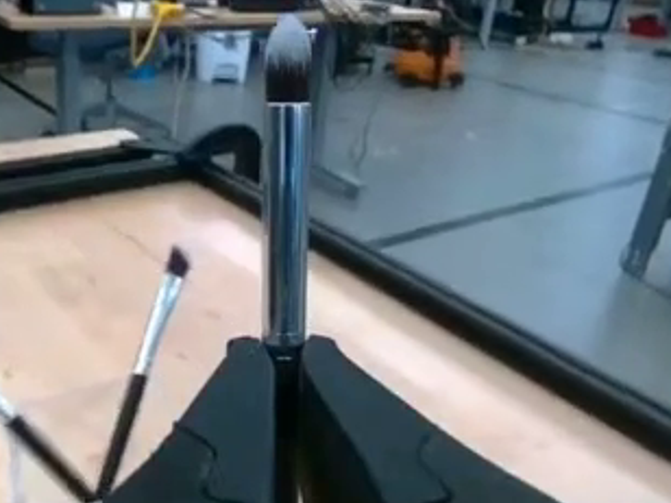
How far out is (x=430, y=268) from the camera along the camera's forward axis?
2.57 metres

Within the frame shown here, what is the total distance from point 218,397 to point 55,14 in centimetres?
222.4

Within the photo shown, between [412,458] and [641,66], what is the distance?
631.9cm

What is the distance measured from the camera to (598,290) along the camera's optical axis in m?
2.58

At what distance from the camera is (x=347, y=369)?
0.303ft

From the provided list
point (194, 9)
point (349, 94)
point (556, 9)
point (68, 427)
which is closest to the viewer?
point (68, 427)

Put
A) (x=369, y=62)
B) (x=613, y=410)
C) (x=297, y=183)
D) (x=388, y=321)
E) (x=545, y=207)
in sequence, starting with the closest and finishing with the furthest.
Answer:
(x=297, y=183), (x=613, y=410), (x=388, y=321), (x=545, y=207), (x=369, y=62)

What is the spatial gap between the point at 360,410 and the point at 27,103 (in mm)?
3782

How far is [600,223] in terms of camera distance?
3160 millimetres

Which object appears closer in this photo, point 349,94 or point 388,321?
point 388,321

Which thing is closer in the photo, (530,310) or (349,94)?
(530,310)

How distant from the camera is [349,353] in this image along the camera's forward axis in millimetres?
447

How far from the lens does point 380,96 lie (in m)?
4.76

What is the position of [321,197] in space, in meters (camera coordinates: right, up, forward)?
(-0.073, 0.233, 3.050)

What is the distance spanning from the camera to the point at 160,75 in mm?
4213

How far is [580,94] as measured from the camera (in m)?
5.28

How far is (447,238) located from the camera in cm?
282.6

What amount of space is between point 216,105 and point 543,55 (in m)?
3.04

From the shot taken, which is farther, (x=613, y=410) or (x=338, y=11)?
(x=338, y=11)

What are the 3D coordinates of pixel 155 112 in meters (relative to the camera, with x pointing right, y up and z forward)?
(-0.946, 0.734, 3.600)

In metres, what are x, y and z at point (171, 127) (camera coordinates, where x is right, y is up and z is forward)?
(-0.824, 0.621, 3.435)

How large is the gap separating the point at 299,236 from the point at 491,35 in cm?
623.8

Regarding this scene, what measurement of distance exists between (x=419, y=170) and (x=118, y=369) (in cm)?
319.7
